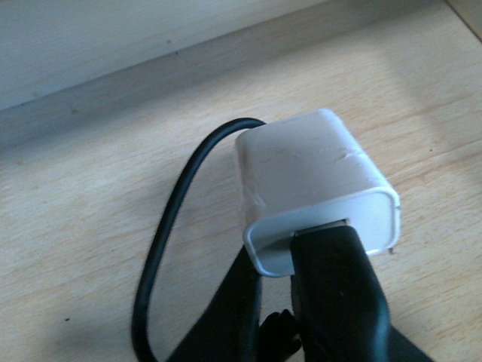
How do I reposition the tool tip sideways and up or down so it's aimed at the charger?
A) right: 0.009 meters / down: 0.032 meters
B) right: 0.009 meters / up: 0.032 meters
B)
How far back from the lens is the charger?
A) 0.080 meters
B) 0.017 meters
C) 0.037 meters
A)
